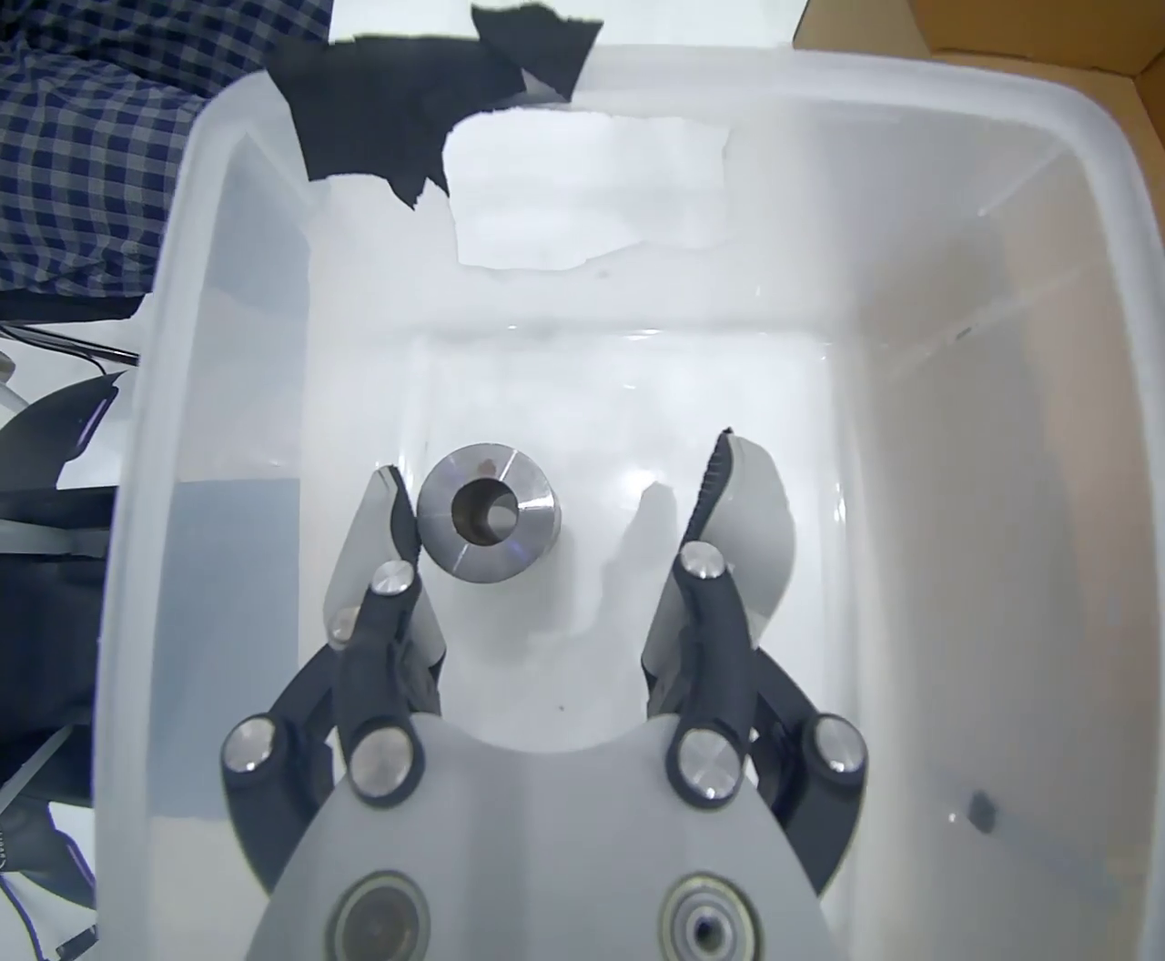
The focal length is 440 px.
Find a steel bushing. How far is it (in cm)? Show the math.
Pixel: (486, 522)
Edge pixels: (431, 556), (539, 469)
Size in pixels = sqrt((539 - 431)**2 + (556 - 469)**2) = 139 px
Actual size ~ 3.6 cm
Distance from the camera = focal length * actual size / size in pixels = 440 * 3.6 / 139 = 11.4 cm
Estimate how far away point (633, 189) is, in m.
0.107
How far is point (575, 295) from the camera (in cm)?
15.5
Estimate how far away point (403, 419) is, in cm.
17.2
